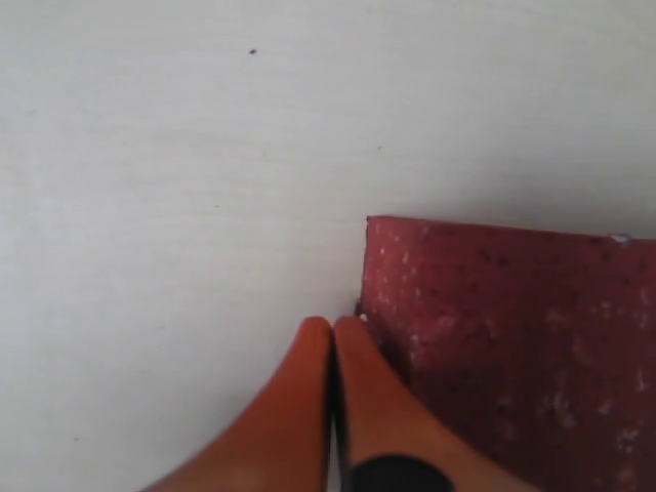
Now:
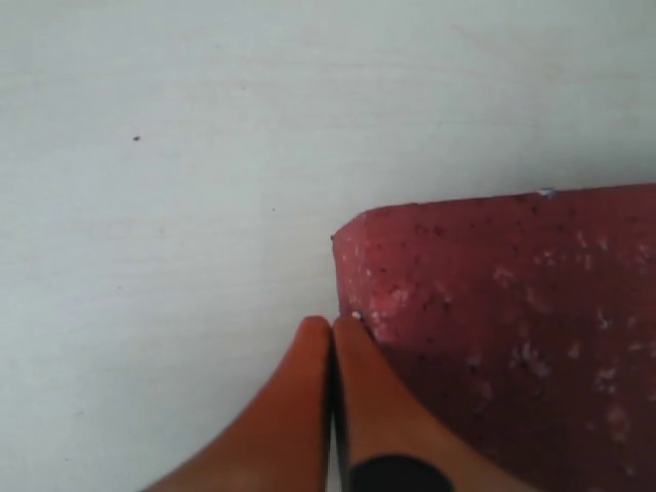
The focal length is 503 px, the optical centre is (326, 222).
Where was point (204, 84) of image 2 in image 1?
[346, 26]
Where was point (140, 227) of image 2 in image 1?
[265, 164]
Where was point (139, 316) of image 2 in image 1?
[253, 253]
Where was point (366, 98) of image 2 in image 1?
[504, 65]
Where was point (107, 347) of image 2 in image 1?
[218, 280]
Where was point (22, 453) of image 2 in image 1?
[124, 372]
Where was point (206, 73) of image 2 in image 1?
[349, 14]
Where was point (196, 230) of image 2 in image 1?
[318, 175]
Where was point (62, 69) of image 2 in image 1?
out of view
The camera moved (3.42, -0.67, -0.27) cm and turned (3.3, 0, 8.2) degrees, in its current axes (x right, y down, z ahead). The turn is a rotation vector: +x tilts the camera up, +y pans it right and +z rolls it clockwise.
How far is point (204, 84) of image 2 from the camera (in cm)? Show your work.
Same point in image 1: (346, 26)
Lens distortion: small
With the camera's turn undone = (346, 26) rotated by (-3.3, 0, -8.2) degrees = (320, 58)
Parallax in x = 320 - 204 = 116 px
Pixels from centre = 320 - 326 = -6 px
Depth = (focal length * move right - pixels from centre * move ahead) / parallax = (503 * 3.42 - (-6) * (-0.27)) / 116 = (1720.26 - 1.62) / 116 = 1718.64 / 116 = 14.8 cm
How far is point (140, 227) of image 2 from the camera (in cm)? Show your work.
Same point in image 1: (265, 164)
Lens distortion: small
With the camera's turn undone = (265, 164) rotated by (-3.3, 0, -8.2) degrees = (260, 202)
Parallax in x = 260 - 140 = 120 px
Pixels from centre = 260 - 326 = -66 px
Depth = (focal length * move right - pixels from centre * move ahead) / parallax = (503 * 3.42 - (-66) * (-0.27)) / 120 = (1720.26 - 17.82) / 120 = 1702.44 / 120 = 14.2 cm
